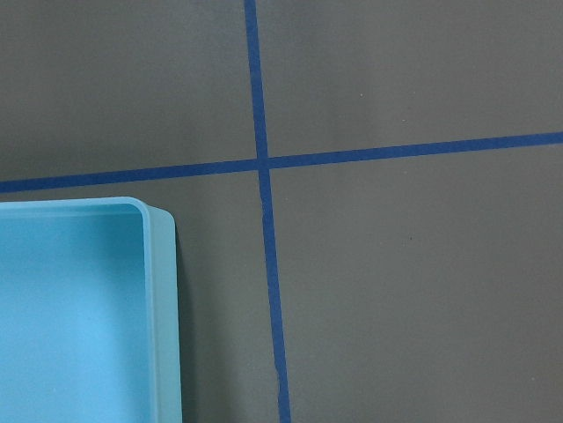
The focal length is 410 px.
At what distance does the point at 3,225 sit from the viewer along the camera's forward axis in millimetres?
358

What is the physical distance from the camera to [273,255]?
14.35 inches

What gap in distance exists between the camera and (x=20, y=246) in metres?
0.36

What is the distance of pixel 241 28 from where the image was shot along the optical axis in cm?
36.1

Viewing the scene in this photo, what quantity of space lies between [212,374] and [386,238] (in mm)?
198

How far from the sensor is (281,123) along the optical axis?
14.29 inches

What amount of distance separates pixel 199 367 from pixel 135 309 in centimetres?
7.7

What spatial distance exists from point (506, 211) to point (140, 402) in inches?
14.58

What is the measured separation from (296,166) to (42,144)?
0.23 meters

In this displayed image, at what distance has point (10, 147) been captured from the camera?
35.9cm

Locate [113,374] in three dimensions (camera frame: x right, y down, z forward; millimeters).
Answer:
(-149, 145, 359)

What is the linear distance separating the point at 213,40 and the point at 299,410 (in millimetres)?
340

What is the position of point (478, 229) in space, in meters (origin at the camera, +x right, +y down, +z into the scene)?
(0.178, 0.018, 0.367)

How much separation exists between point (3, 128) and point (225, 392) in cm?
30.8

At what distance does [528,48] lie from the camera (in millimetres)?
366

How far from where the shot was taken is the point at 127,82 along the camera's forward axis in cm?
36.0

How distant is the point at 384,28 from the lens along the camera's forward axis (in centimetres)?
36.4

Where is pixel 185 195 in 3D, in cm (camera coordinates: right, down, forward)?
(-8.6, -1.3, 36.2)
